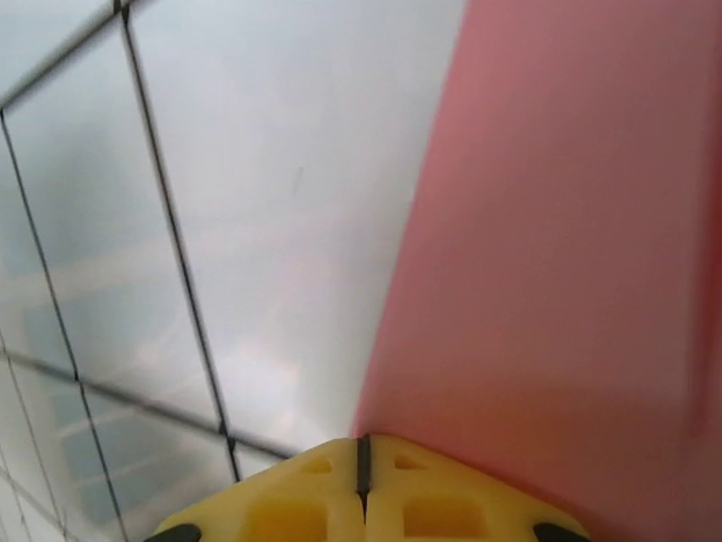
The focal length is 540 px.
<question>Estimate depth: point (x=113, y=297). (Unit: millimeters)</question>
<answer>Approximately 156 millimeters.</answer>
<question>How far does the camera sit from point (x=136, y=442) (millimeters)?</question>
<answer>Approximately 175 millimeters.</answer>
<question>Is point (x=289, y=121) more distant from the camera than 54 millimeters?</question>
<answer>Yes.</answer>
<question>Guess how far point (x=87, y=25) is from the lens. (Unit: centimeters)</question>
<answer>Approximately 12.4 centimeters.</answer>
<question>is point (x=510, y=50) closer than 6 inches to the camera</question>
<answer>Yes.</answer>
